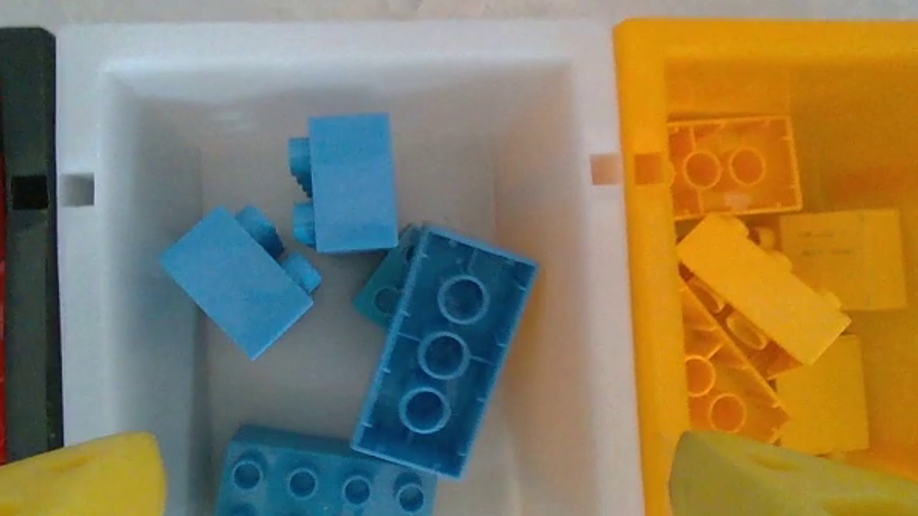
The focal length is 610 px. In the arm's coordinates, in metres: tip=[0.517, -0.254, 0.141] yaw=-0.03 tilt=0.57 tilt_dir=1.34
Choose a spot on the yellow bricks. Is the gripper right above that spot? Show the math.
Yellow bricks: pixel (732, 163)
Where the gripper would land: (385, 396)
Offset right in the image ≈ 0.105 m
Offset up in the image ≈ 0.064 m
Image right, in the arm's axes = (cos(yaw), sin(yaw)) = (cos(-0.03), sin(-0.03)) = (1.000, -0.030)
Image up, in the arm's axes = (-sin(yaw), cos(yaw)) = (0.030, 1.000)
Move = offset right × image right + offset up × image up = 0.105 × (1.000, -0.030) + 0.064 × (0.030, 1.000) = (0.107, 0.061) m
Goal = tip + move = (0.517, -0.254) + (0.107, 0.061) = (0.624, -0.193) m
Distance to move = √(0.107² + 0.061²) = 0.123 m
Lined up (within 0.02 m)? 0.123 ≥ 0.02, so no
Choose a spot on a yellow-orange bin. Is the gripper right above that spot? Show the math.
Yellow-orange bin: pixel (631, 171)
Where the gripper would land: (385, 396)
Offset right in the image ≈ 0.053 m
Offset up in the image ≈ 0.054 m
Image right, in the arm's axes = (cos(yaw), sin(yaw)) = (cos(-0.03), sin(-0.03)) = (1.000, -0.030)
Image up, in the arm's axes = (-sin(yaw), cos(yaw)) = (0.030, 1.000)
Move = offset right × image right + offset up × image up = 0.053 × (1.000, -0.030) + 0.054 × (0.030, 1.000) = (0.055, 0.052) m
Goal = tip + move = (0.517, -0.254) + (0.055, 0.052) = (0.572, -0.202) m
Distance to move = √(0.055² + 0.052²) = 0.076 m
Lined up (within 0.02 m)? 0.076 ≥ 0.02, so no
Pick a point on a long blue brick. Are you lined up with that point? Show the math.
Long blue brick: pixel (445, 349)
Where the gripper would land: (385, 396)
Offset right in the image ≈ 0.015 m
Offset up in the image ≈ 0.011 m
Image right, in the arm's axes = (cos(yaw), sin(yaw)) = (cos(-0.03), sin(-0.03)) = (1.000, -0.030)
Image up, in the arm's axes = (-sin(yaw), cos(yaw)) = (0.030, 1.000)
Move = offset right × image right + offset up × image up = 0.015 × (1.000, -0.030) + 0.011 × (0.030, 1.000) = (0.015, 0.011) m
Goal = tip + move = (0.517, -0.254) + (0.015, 0.011) = (0.532, -0.243) m
Distance to move = √(0.015² + 0.011²) = 0.019 m
Lined up (within 0.02 m)? 0.019 < 0.02, so yes
